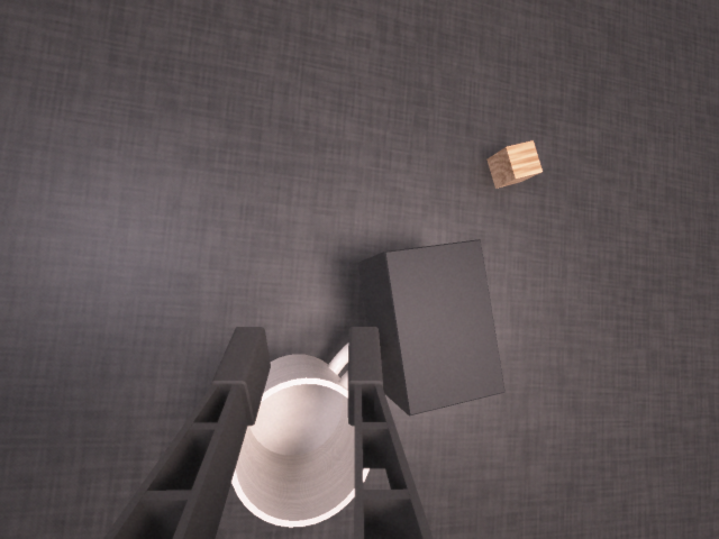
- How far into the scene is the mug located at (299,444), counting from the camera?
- It's roughly 270 mm from the lens.
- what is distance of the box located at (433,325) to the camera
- Roughly 225 mm.
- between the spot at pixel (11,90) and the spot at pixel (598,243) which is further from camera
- It would be the spot at pixel (598,243).
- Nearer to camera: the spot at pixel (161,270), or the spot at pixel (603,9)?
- The closer one is the spot at pixel (161,270).
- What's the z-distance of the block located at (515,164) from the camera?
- The block located at (515,164) sits about 303 mm away.
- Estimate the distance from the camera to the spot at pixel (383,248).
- Its depth is about 301 mm.
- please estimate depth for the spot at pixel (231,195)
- The camera is 276 mm from the spot at pixel (231,195).
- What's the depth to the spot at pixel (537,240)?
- 336 mm.
